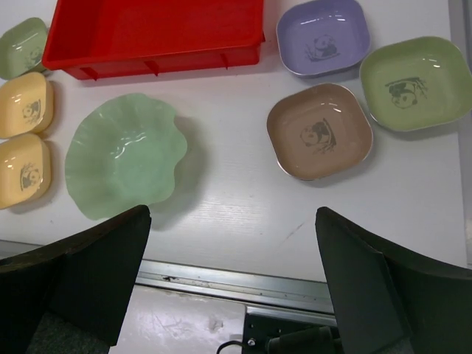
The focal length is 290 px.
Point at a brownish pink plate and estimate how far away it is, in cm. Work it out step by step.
Pixel: (318, 127)
Endpoints: (273, 148), (363, 115)
Apparent span = √((363 − 273)² + (148 − 115)²) = 96 px
Actual span ≈ 14.5 cm
Depth = focal length × actual span / apparent span = 290 × 14.5 / 96 = 43.8 cm
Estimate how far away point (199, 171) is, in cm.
50.3
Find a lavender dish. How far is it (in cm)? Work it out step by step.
Pixel: (323, 36)
Endpoints: (279, 47), (367, 25)
Apparent span = √((367 − 279)² + (47 − 25)²) = 91 px
Actual span ≈ 14.6 cm
Depth = focal length × actual span / apparent span = 290 × 14.6 / 91 = 46.5 cm
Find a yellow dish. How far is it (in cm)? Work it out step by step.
Pixel: (25, 155)
Endpoints: (25, 134), (25, 200)
Apparent span = 200 − 134 = 66 px
Actual span ≈ 13.4 cm
Depth = focal length × actual span / apparent span = 290 × 13.4 / 66 = 58.9 cm
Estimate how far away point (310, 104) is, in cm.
47.7
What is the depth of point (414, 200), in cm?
41.2
